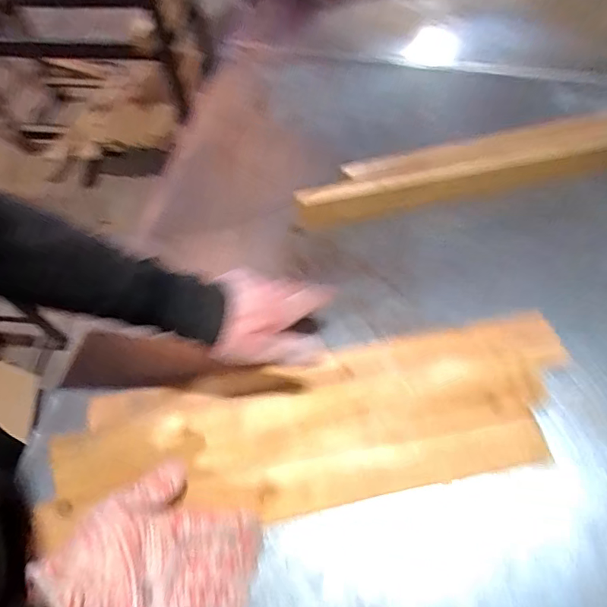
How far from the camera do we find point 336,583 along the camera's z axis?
394mm

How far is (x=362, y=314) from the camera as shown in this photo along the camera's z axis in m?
0.545

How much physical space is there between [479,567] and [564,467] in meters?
0.127

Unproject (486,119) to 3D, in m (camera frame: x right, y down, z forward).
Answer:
(0.307, -0.308, 0.771)

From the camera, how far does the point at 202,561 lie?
37.7cm

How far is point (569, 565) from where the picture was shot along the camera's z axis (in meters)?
0.403

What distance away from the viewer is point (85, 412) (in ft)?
1.542

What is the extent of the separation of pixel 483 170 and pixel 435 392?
0.961 feet

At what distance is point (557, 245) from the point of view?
1.917ft

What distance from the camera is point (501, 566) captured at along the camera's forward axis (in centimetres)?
40.2

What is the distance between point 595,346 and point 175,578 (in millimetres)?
501

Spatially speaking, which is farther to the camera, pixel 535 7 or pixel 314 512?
pixel 535 7

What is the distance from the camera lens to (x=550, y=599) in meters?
0.391

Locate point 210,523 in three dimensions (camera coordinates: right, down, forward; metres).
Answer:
(-0.079, 0.187, 0.378)

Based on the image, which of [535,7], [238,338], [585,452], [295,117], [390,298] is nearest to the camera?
[238,338]

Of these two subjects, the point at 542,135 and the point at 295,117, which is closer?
the point at 542,135

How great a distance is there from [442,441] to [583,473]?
0.443 ft

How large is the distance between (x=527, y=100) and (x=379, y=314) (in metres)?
0.487

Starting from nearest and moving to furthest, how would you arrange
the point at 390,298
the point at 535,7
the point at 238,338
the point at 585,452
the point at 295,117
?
1. the point at 238,338
2. the point at 585,452
3. the point at 390,298
4. the point at 295,117
5. the point at 535,7

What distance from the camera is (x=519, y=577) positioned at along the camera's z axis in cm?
39.8

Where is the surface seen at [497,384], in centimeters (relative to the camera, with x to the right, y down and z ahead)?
(19.6, 8.3, 46.2)

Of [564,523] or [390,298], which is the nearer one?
[564,523]

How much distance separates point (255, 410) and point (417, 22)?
29.31 inches
